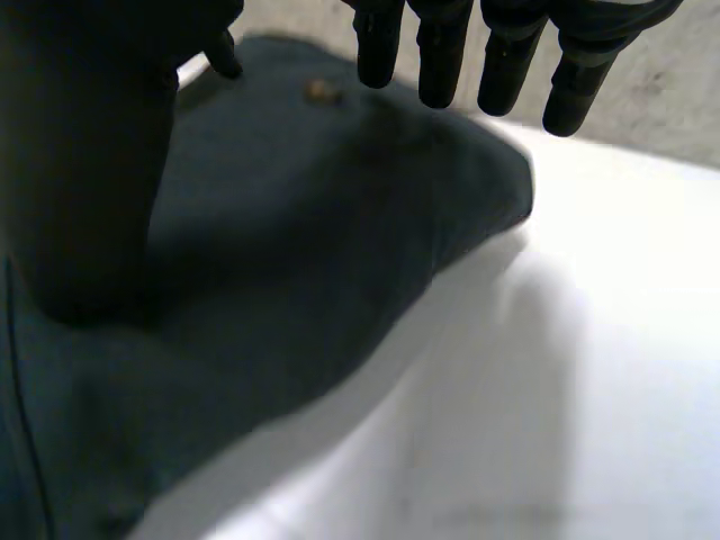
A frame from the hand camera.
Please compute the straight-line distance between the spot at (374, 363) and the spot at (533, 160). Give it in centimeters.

about 31.0cm

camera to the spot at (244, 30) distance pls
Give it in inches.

about 28.1in

